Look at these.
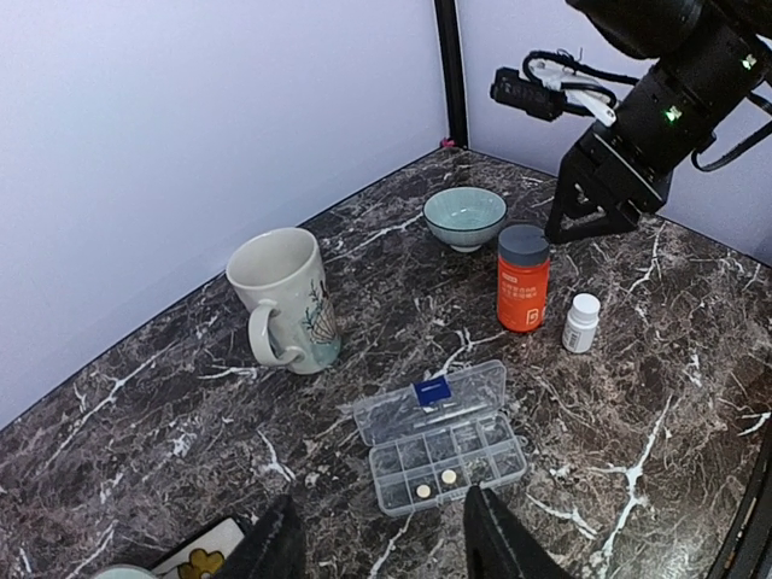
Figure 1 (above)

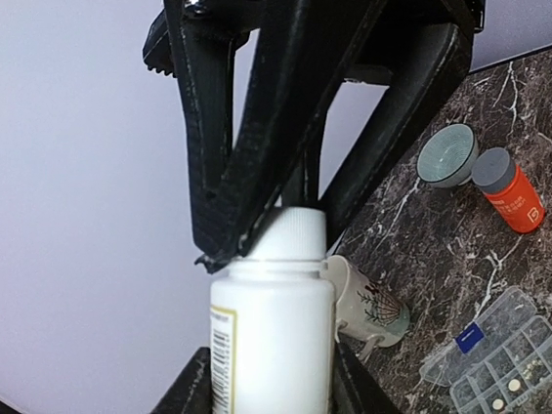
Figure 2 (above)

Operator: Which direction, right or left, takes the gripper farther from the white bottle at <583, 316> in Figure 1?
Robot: Left.
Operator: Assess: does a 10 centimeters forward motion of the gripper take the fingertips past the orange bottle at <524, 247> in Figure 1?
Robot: No.
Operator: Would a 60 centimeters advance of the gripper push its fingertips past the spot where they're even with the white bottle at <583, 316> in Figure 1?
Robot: Yes.
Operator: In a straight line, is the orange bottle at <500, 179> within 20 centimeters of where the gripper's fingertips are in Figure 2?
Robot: No.
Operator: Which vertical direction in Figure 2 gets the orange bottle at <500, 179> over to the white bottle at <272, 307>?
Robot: Down.
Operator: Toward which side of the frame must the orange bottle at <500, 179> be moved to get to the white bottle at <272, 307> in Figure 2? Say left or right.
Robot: Left.
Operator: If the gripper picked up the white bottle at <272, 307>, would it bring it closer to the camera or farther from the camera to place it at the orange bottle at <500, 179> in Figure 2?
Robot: Farther.
